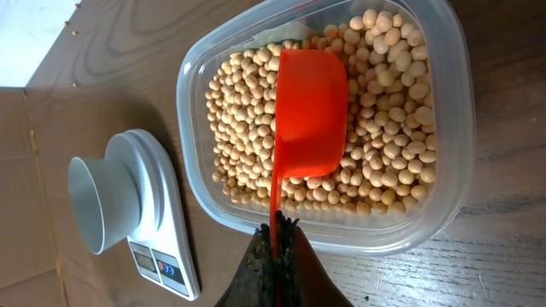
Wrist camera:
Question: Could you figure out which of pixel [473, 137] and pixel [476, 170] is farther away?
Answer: Farther: pixel [476, 170]

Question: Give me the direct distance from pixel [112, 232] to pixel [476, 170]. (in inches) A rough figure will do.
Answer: Close to 13 in.

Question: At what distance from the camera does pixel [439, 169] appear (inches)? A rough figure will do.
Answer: About 4 in from the camera.

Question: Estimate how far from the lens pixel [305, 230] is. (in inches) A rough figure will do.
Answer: I'd say 5 in.

